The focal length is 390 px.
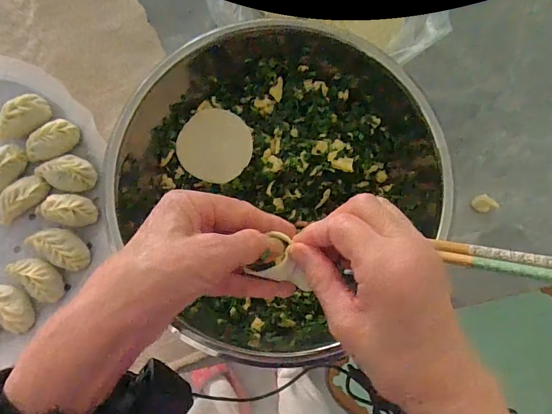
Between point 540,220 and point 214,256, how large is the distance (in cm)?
33.5

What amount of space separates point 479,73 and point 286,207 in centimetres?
24.7

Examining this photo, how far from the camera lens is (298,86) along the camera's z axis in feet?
1.131

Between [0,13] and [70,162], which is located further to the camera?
[0,13]

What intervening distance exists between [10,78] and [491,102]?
47.6 centimetres

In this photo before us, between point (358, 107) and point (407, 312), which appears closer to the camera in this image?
point (407, 312)

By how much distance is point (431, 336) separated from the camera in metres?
0.185

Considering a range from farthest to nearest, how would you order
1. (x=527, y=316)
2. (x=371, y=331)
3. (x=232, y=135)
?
(x=527, y=316) → (x=232, y=135) → (x=371, y=331)

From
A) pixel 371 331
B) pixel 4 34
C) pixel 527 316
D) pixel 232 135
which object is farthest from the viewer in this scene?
pixel 527 316

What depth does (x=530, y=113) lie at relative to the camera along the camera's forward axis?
39.5 cm

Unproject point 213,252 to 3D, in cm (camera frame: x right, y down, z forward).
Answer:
(-3.1, 2.2, 19.2)

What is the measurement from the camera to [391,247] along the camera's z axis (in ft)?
0.628

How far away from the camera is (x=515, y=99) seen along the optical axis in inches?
15.66

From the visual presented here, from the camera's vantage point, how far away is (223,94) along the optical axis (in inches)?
13.86

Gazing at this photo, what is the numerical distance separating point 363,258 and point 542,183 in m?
0.290

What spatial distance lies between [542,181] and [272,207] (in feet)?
0.873

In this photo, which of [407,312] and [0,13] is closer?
[407,312]

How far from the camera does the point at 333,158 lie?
334mm

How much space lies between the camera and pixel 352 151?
34.3 centimetres

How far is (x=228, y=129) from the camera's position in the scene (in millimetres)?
340

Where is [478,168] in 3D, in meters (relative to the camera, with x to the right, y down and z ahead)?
(0.198, -0.037, 0.382)

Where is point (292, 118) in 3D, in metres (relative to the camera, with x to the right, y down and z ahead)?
(0.015, -0.080, 0.351)
